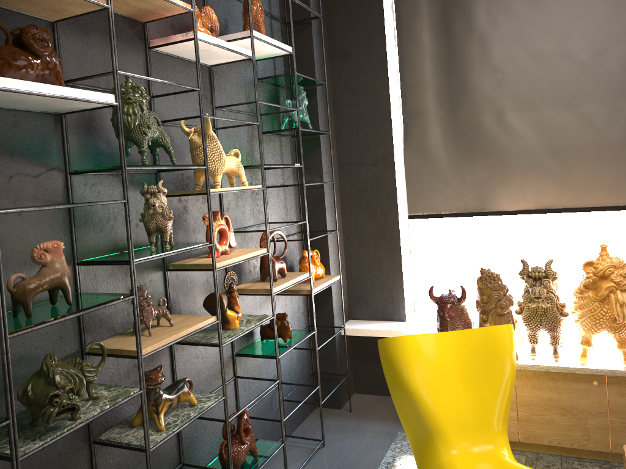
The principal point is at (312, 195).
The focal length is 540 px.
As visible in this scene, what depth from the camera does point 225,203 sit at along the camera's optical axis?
295cm

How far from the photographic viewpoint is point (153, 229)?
2108mm

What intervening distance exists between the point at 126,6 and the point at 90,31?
183 mm

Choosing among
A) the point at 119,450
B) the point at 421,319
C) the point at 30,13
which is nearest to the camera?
the point at 30,13

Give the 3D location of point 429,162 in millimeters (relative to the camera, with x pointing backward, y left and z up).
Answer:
(-3759, -810, 227)

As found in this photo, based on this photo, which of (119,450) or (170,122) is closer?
(119,450)

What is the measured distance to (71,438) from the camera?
194 centimetres

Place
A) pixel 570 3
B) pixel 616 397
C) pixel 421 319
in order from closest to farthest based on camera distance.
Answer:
pixel 616 397
pixel 570 3
pixel 421 319

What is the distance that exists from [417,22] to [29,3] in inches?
104

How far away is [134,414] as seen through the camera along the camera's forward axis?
2.22 meters

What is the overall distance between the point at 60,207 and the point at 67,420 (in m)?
0.66

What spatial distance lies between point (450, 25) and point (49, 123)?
2686mm

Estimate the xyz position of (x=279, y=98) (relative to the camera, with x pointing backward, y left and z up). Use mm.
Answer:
(-3628, 224, 650)

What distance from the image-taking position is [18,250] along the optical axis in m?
1.79

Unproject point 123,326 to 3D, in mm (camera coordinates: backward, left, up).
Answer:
(-2206, 772, -535)

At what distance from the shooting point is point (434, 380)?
244cm

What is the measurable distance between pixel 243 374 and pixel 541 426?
168 cm

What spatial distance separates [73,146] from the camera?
2.03 m

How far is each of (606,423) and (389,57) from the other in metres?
2.63

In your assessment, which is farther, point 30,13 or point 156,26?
point 156,26

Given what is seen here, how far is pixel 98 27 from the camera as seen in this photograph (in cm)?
218

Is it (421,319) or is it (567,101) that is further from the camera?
(421,319)

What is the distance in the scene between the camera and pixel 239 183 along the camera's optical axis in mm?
3100
